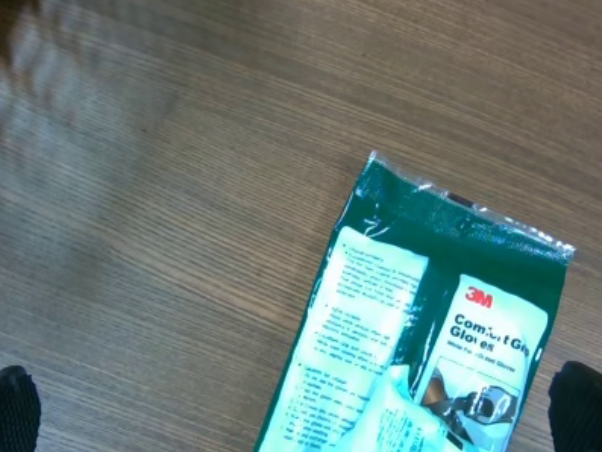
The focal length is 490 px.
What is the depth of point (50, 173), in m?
0.28
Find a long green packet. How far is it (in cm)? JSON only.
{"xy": [434, 301], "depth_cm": 26.8}
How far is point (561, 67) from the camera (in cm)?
31.6
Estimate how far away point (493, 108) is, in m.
0.31
